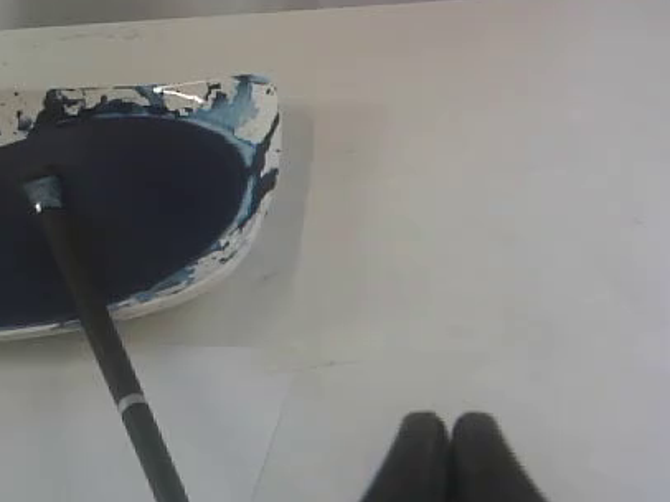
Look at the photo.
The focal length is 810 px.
<question>Which way, left or right, would I slide the gripper in a photo edit to move it away from the brush handle seen at x=56, y=220?
(a) right
(b) left</question>
<answer>a</answer>
<question>If you ran np.flipud on the photo, which side would the brush handle seen at x=56, y=220 appear on, right or left?
(a) left
(b) right</question>
<answer>a</answer>
